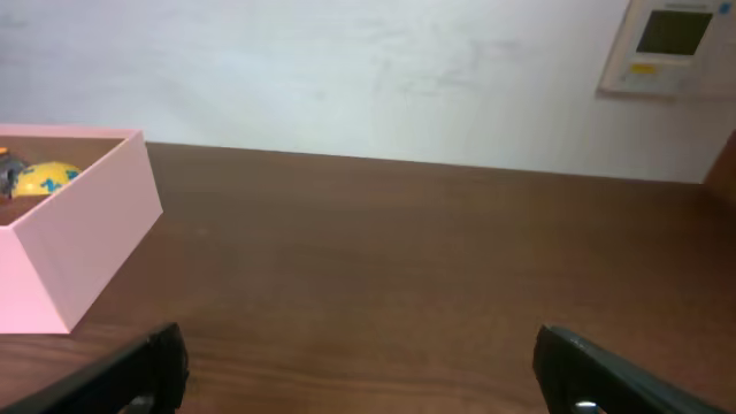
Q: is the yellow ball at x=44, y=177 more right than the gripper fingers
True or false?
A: False
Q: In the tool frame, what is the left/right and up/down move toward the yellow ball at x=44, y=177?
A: It's 31.9cm to the left and 5.6cm down.
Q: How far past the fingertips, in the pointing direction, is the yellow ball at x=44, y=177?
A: Around 27.0cm to go.
